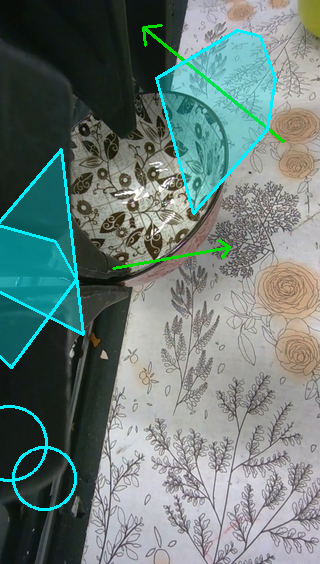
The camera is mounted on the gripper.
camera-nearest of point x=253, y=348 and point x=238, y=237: point x=253, y=348
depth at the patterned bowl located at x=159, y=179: 0.190 meters
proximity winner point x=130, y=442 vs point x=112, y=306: point x=130, y=442
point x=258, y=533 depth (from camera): 0.150 meters
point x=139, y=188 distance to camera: 0.196 meters
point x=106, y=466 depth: 0.175 meters
